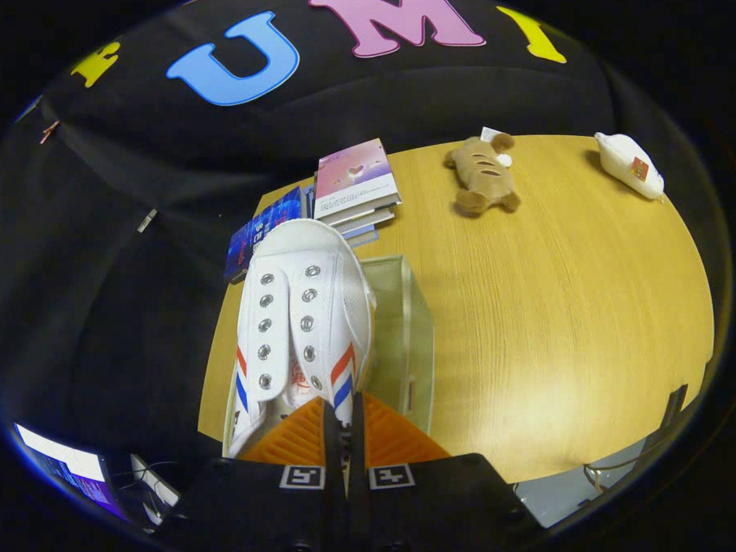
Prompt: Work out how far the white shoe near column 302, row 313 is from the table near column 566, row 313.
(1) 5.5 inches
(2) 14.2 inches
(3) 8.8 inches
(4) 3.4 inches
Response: (2) 14.2 inches

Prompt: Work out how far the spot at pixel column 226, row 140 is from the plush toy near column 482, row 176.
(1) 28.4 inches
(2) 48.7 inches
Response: (1) 28.4 inches

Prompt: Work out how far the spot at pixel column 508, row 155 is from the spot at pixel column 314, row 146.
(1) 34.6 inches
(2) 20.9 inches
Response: (2) 20.9 inches

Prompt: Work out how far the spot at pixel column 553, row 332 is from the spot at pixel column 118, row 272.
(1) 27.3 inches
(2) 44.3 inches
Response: (2) 44.3 inches

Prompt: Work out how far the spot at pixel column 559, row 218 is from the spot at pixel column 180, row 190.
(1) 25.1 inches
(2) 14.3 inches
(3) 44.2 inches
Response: (3) 44.2 inches

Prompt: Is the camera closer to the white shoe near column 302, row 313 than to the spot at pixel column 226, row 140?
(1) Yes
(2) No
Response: (1) Yes

